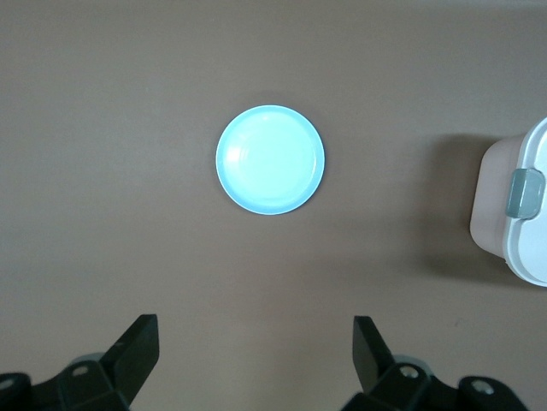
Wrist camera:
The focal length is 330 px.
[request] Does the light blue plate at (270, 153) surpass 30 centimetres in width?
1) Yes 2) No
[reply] 2
